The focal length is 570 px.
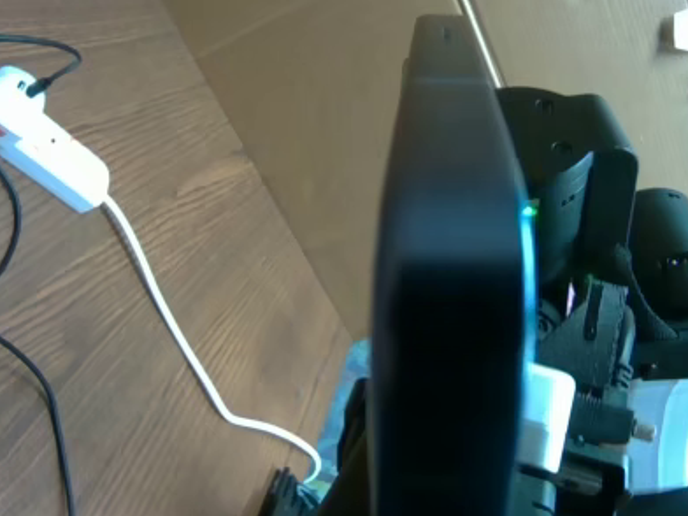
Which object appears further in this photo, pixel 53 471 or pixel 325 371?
pixel 325 371

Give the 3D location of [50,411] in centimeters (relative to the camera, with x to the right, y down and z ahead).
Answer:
(-25.2, 13.3, 52.2)

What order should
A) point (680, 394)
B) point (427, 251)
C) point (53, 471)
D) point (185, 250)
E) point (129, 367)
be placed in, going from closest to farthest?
1. point (427, 251)
2. point (680, 394)
3. point (53, 471)
4. point (129, 367)
5. point (185, 250)

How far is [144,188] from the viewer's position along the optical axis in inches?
29.08

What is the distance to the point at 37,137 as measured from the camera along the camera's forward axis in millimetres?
580

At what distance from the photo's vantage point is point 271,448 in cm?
77.8

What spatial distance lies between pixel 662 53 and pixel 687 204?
701 millimetres

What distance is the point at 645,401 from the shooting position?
0.32 metres

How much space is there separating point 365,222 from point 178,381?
478 mm

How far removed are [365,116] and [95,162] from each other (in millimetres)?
456

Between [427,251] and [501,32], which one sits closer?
[427,251]

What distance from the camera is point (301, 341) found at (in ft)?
3.12

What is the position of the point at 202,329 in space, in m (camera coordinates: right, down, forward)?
(-0.176, 0.089, 0.744)

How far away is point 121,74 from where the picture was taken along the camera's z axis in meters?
0.78

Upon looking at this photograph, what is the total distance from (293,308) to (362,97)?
0.37m

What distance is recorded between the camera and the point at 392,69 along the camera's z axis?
0.91 metres

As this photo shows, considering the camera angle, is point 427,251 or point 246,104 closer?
point 427,251

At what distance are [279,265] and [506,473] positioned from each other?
3.061ft

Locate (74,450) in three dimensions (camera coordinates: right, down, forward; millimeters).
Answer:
(-236, 170, 531)

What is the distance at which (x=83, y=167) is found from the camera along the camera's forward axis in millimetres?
619

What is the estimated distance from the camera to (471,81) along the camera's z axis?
3.08 inches

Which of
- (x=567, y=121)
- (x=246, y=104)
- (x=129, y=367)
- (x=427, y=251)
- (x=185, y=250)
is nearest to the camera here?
(x=427, y=251)

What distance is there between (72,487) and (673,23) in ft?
3.14
